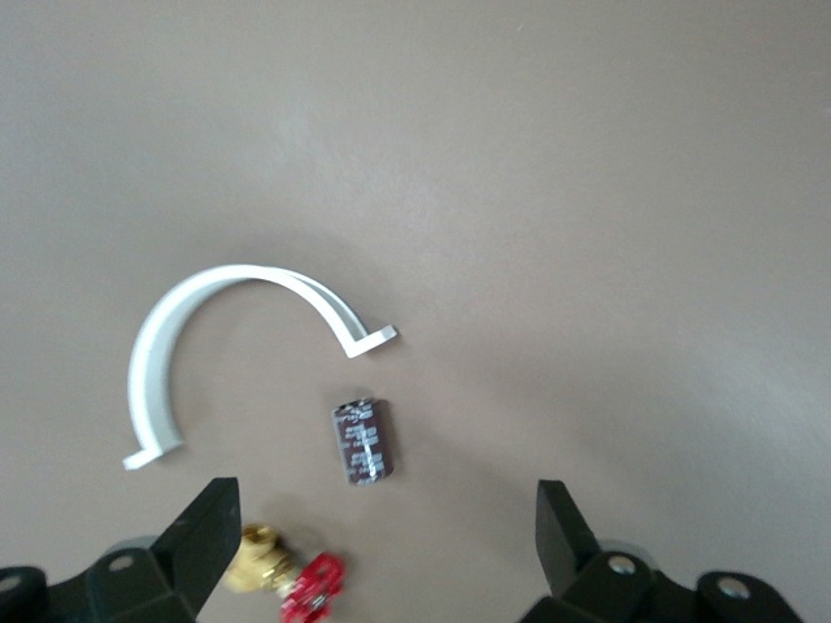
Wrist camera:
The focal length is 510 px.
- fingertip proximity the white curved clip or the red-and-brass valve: The red-and-brass valve.
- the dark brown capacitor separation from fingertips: 139 millimeters.
